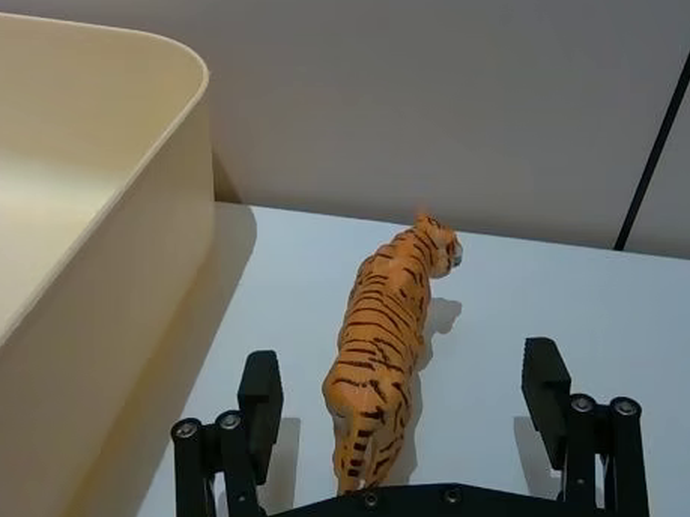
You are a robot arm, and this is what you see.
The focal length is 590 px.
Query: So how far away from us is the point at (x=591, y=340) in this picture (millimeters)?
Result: It's about 241mm away.
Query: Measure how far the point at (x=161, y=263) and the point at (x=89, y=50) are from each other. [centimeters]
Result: Straight line: 12.0cm.
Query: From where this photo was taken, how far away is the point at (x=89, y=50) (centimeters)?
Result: Maybe 25.6cm.
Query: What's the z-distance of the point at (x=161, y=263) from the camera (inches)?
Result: Somewhere near 7.7in.
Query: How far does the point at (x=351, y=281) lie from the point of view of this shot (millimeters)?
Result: 265mm from the camera.
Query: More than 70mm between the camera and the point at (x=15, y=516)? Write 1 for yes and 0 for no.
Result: 1
